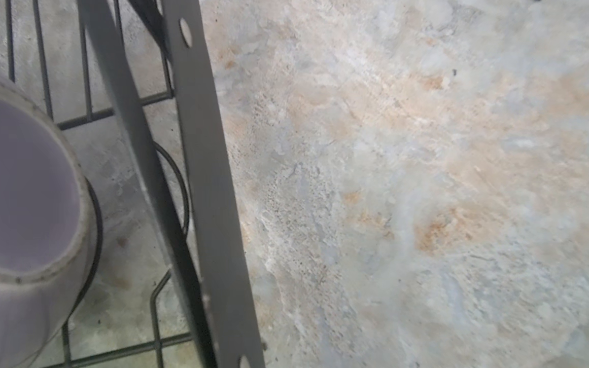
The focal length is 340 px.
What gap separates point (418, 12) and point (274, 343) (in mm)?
150

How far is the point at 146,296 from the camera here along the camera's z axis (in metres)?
0.139

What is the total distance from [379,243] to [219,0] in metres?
0.135

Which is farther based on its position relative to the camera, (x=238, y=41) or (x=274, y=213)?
(x=238, y=41)

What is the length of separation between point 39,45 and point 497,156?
0.222m

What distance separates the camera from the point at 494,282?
0.436ft

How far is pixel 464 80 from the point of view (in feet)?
0.513

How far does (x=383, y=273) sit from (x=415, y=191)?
3.4 centimetres

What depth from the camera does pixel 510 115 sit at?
0.151m

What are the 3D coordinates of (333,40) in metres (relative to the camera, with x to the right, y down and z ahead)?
(0.016, -0.061, 0.166)

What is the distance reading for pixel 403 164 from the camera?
0.485 feet

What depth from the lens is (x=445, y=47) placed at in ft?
0.529

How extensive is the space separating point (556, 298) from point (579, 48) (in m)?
0.096

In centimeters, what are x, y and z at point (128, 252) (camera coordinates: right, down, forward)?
(-7.5, 2.9, 14.5)

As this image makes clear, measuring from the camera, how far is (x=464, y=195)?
14.3cm

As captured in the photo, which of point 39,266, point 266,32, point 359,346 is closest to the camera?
point 39,266

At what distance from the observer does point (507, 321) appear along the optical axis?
12.9cm

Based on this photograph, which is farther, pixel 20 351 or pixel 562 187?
pixel 562 187

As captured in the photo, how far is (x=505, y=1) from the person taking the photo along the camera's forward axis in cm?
16.5

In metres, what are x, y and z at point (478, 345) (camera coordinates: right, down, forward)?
(0.068, 0.057, 0.127)

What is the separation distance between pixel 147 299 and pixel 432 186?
128 mm

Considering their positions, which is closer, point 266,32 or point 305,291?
point 305,291

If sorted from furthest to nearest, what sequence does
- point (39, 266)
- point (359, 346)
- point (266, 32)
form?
point (266, 32)
point (359, 346)
point (39, 266)
